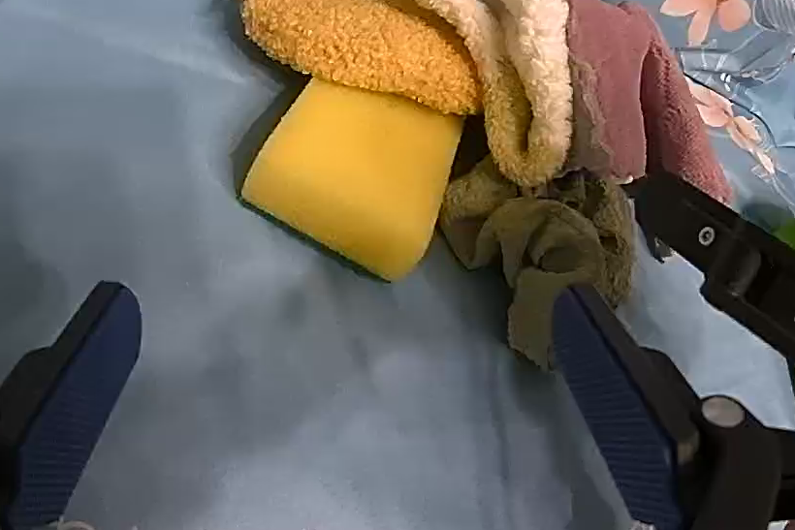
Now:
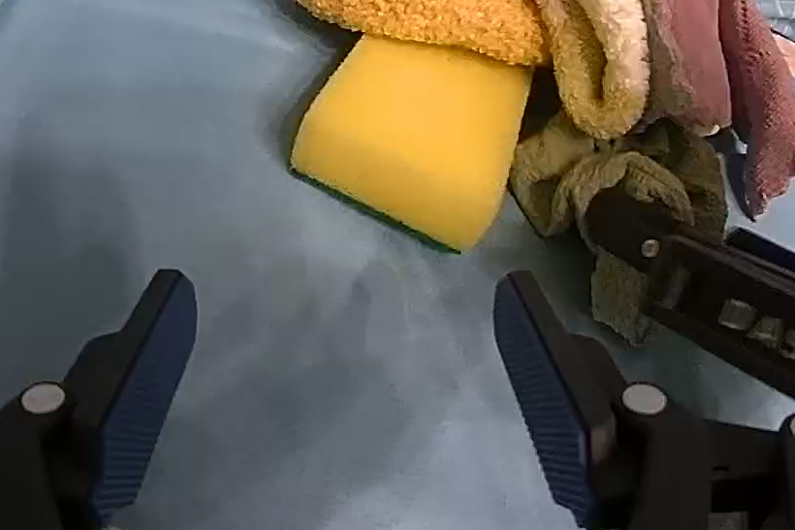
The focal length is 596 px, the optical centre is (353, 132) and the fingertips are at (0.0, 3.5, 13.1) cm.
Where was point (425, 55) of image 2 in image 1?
[368, 101]
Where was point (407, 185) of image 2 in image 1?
[346, 219]
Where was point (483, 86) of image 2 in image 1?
[419, 132]
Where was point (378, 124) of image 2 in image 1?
[323, 162]
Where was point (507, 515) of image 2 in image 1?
[430, 517]
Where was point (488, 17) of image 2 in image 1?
[428, 71]
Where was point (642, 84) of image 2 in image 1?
[564, 141]
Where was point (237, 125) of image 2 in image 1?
[191, 153]
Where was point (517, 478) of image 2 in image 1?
[439, 484]
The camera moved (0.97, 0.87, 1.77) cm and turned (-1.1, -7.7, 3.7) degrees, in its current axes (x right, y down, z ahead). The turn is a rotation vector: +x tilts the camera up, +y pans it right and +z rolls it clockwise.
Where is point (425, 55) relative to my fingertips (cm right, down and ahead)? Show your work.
Same point in image 1: (368, 101)
Lens distortion: small
Without the rotation = (368, 101) rotated by (1.1, 7.7, -3.7) degrees = (446, 86)
Parallax in y = 86 - 55 = 31 px
Pixels from centre = 86 - 132 = -46 px
Depth = (focal length * move down - pixels from centre * move ahead) / parallax = (596 * 0.87 - (-46) * 1.77) / 31 = (518.52 - (-81.42)) / 31 = 599.94 / 31 = 19.4 cm
Right of the camera = (x - centre x) * depth / focal length = (425 - 353) * 19.4 / 596 = 2.3 cm
Down from the camera = (y - centre y) * depth / focal length = (55 - 132) * 19.4 / 596 = -2.5 cm
Offset = (right, down, depth) - fingertips = (2.3, -2.5, 19.4) - (0.0, 3.5, 13.1) = (2.3, -6.0, 6.3) cm
Would closing now pinch that exact spot? no
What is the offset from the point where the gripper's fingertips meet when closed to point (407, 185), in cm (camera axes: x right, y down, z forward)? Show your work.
Same point in image 1: (346, 219)
Lens distortion: small
Without the rotation = (346, 219) rotated by (1.1, 7.7, -3.7) degrees = (432, 206)
Parallax in x = 432 - 407 = 25 px
Pixels from centre = 432 - 353 = 79 px
Depth = (focal length * move right - pixels from centre * move ahead) / parallax = (596 * 0.97 - 79 * 1.77) / 25 = (578.12 - 139.83) / 25 = 438.29 / 25 = 17.5 cm
Right of the camera = (x - centre x) * depth / focal length = (407 - 353) * 17.5 / 596 = 1.6 cm
Down from the camera = (y - centre y) * depth / focal length = (185 - 132) * 17.5 / 596 = 1.6 cm
Offset = (right, down, depth) - fingertips = (1.6, 1.6, 17.5) - (0.0, 3.5, 13.1) = (1.6, -1.9, 4.4) cm
Would closing now pinch that exact spot? no
